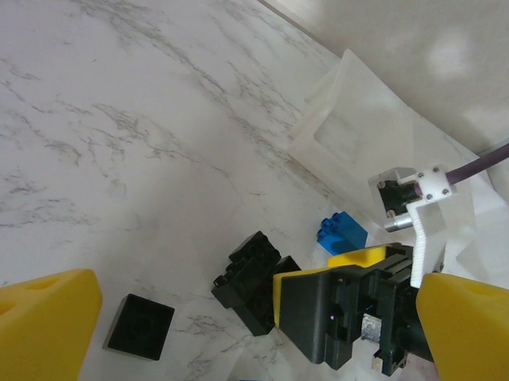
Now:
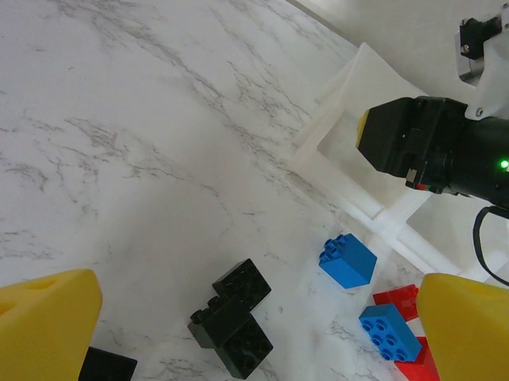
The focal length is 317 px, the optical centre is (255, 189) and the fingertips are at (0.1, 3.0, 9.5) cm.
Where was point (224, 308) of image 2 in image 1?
[244, 270]
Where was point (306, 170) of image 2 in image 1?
[305, 155]
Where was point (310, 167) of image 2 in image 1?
[308, 152]
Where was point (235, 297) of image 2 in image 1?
[253, 260]
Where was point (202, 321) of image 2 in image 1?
[228, 281]
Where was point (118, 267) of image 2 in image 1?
[146, 235]
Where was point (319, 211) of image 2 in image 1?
[314, 195]
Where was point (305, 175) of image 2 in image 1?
[303, 160]
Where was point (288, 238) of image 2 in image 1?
[289, 216]
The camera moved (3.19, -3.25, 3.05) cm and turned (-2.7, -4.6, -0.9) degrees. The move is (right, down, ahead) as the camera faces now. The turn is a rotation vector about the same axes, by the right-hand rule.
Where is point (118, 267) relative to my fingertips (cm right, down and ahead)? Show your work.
Match in image 1: (146, 235)
Lens distortion: small
Without the rotation = (146, 235) rotated by (2.7, 4.6, 0.9) degrees = (174, 217)
Shift in x = 174 - 118 = 56 px
Pixels from centre = 174 - 255 = -81 px
Depth = (focal length · move right - pixels from centre · move ahead) / shift = (317 · 3.19 - (-81) · 3.05) / 56 = (1011.23 - (-247.05)) / 56 = 1258.28 / 56 = 22.5 cm
Right of the camera = (x - centre x) · depth / focal length = (118 - 255) · 22.5 / 317 = -9.7 cm
Down from the camera = (y - centre y) · depth / focal length = (267 - 189) · 22.5 / 317 = 5.5 cm
Offset = (right, down, depth) - fingertips = (-9.7, 5.5, 22.5) - (0.1, 3.0, 9.5) = (-9.8, 2.5, 13.0) cm
Between the fingers? no
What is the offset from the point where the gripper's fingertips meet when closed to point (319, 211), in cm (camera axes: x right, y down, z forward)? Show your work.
Match in image 1: (314, 195)
Lens distortion: small
Without the rotation = (314, 195) rotated by (2.7, 4.6, 0.9) degrees = (341, 181)
Shift in y = 181 - 211 = -30 px
Pixels from centre = 181 - 189 = -8 px
Depth = (focal length · move down - pixels from centre · move ahead) / shift = (317 · (-3.25) - (-8) · 3.05) / (-30) = (-1030.25 - (-24.4)) / (-30) = -1005.85 / (-30) = 33.5 cm
Right of the camera = (x - centre x) · depth / focal length = (319 - 255) · 33.5 / 317 = 6.8 cm
Down from the camera = (y - centre y) · depth / focal length = (211 - 189) · 33.5 / 317 = 2.3 cm
Offset = (right, down, depth) - fingertips = (6.8, 2.3, 33.5) - (0.1, 3.0, 9.5) = (6.7, -0.7, 24.0) cm
Between the fingers? no
